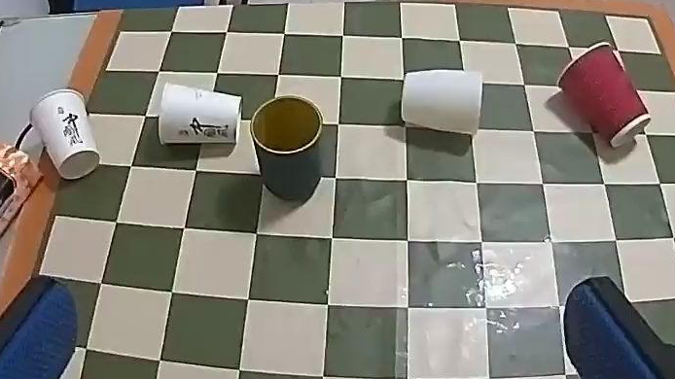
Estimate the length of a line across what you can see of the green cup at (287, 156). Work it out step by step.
True size ~ 11.0 cm
Opposite edges: (287, 95), (287, 201)
Apparent size = 201 - 95 = 106 px
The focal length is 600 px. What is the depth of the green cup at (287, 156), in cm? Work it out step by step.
Distance from the camera = focal length * true size / apparent size = 600 * 11.0 / 106 = 62.3 cm
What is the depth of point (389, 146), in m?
0.674
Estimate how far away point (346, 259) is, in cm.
58.6
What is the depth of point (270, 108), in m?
0.588
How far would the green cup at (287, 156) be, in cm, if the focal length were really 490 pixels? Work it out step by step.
Distance from the camera = focal length * true size / apparent size = 490 * 11.0 / 106 = 50.8 cm
